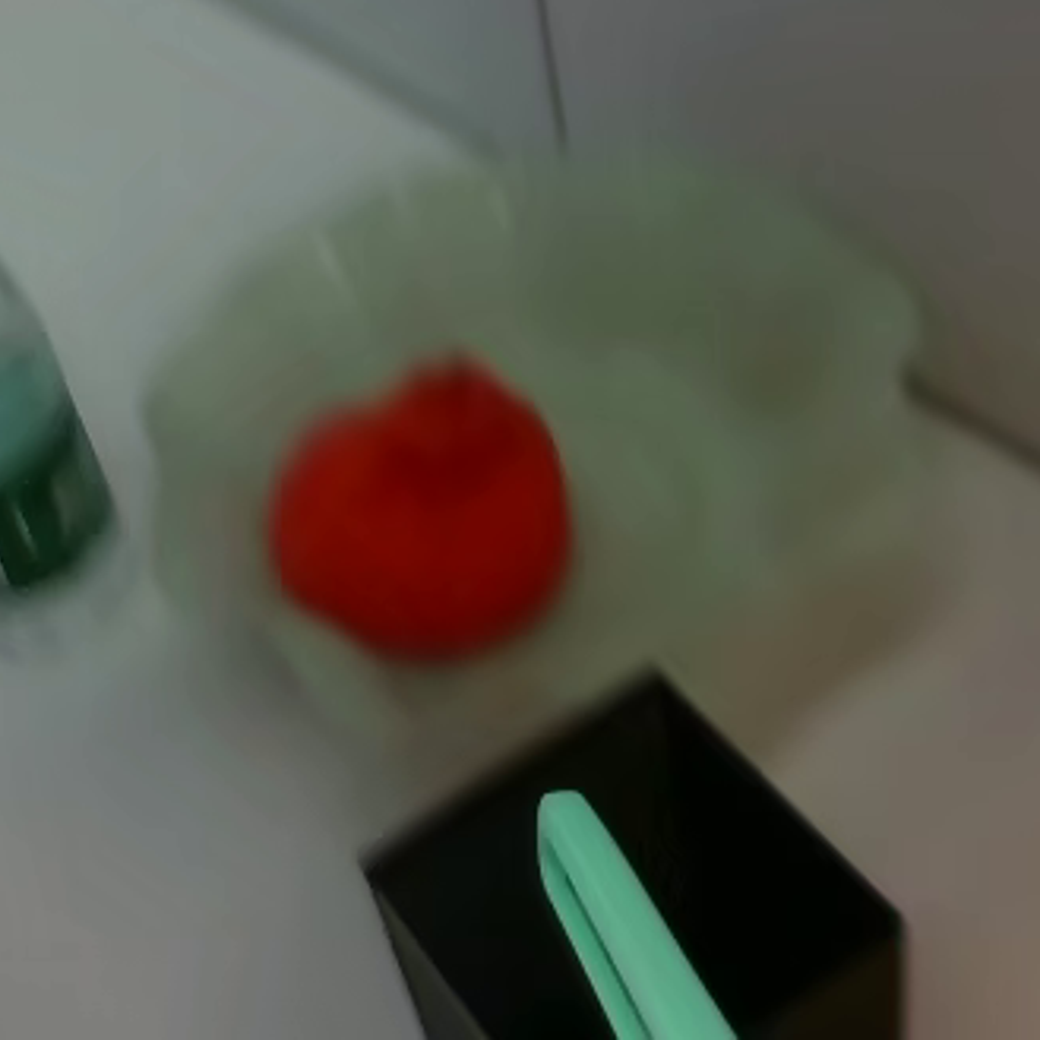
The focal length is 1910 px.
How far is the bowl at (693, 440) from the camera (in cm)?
53.1
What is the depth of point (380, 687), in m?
0.519
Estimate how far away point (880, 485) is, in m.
0.489
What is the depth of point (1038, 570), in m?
0.517
